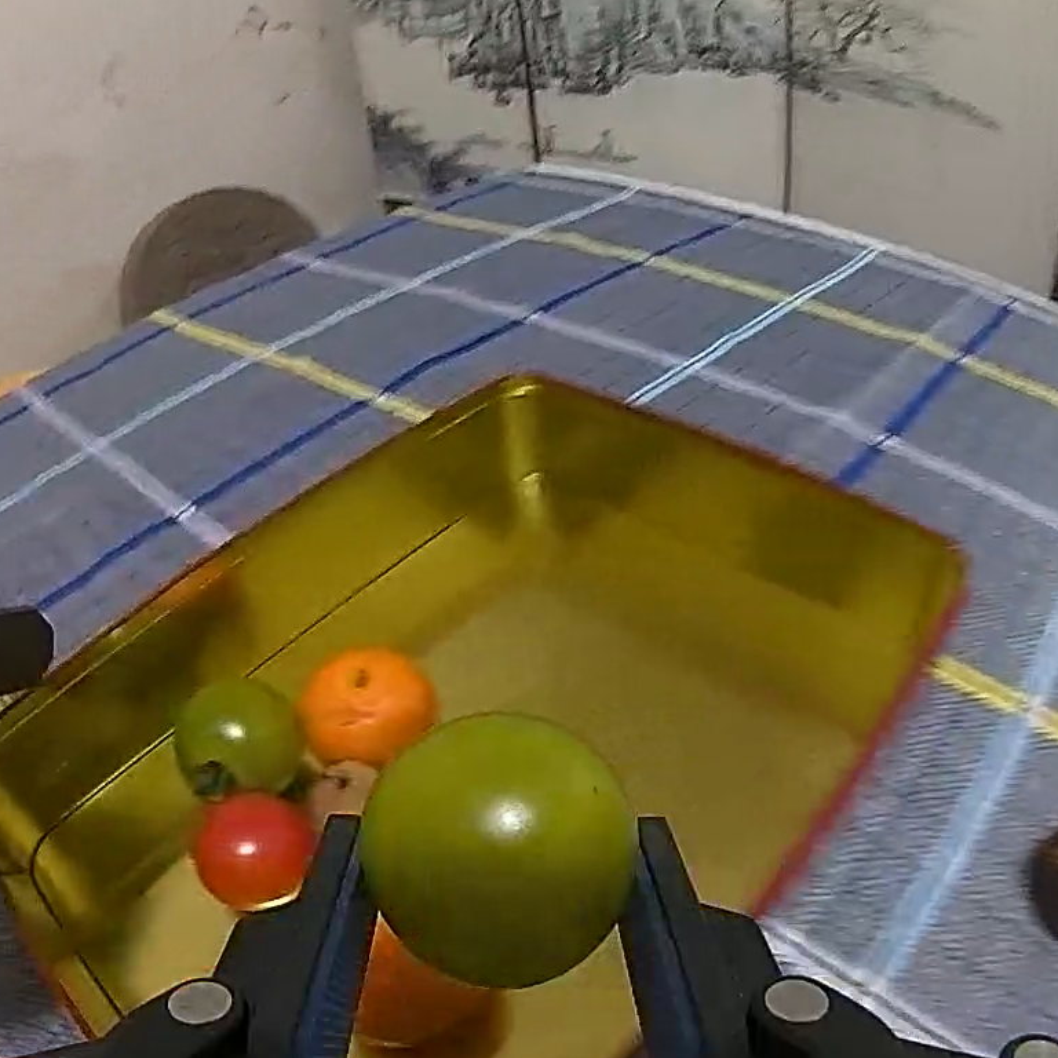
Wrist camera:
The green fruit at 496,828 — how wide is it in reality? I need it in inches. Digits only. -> 1.3
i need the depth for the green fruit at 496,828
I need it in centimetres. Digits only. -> 9.5
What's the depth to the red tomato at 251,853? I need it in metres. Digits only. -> 0.193
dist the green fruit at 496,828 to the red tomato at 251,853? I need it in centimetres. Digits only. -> 11.8
